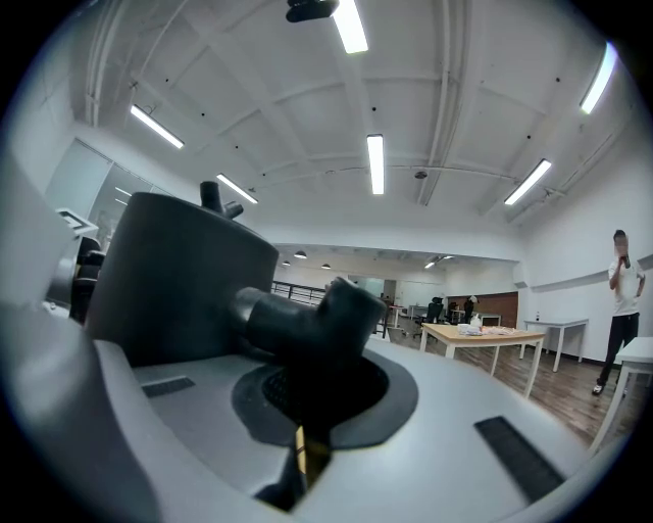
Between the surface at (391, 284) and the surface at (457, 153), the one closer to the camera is the surface at (457, 153).
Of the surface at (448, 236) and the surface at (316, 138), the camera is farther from the surface at (448, 236).
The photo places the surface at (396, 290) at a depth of 5.40 m.
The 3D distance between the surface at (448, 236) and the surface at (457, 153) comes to 1.99 m.
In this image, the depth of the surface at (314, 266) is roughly 5.91 m.
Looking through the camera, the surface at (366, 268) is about 5.51 m away.
